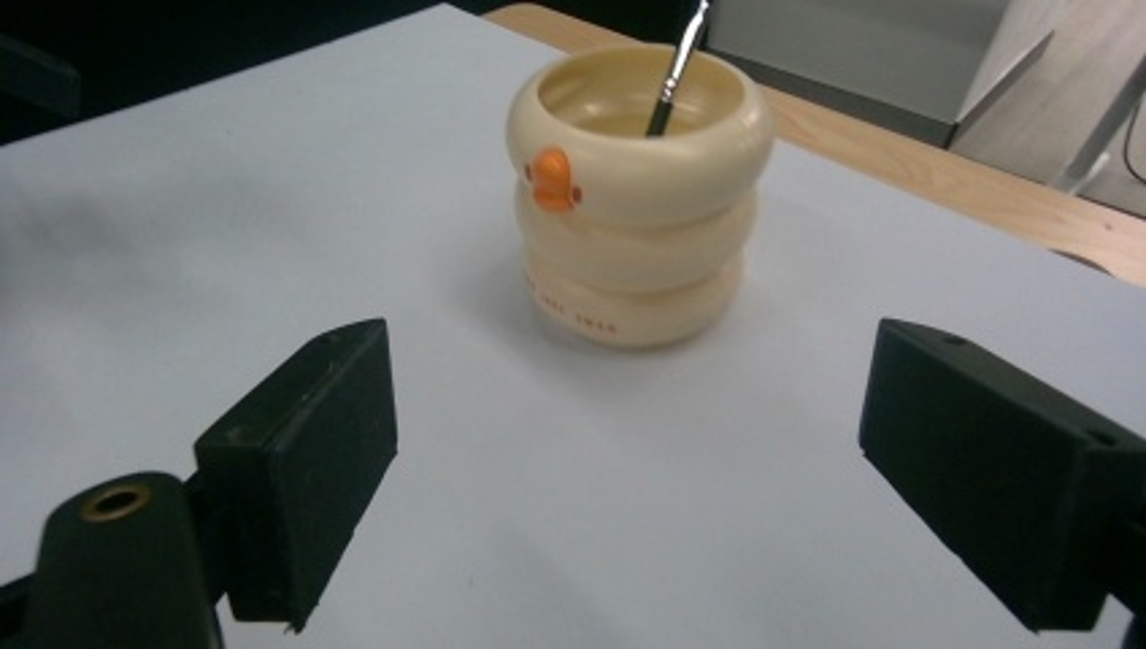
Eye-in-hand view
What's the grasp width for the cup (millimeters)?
My estimate is 95 mm.
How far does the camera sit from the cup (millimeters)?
The depth is 198 mm.
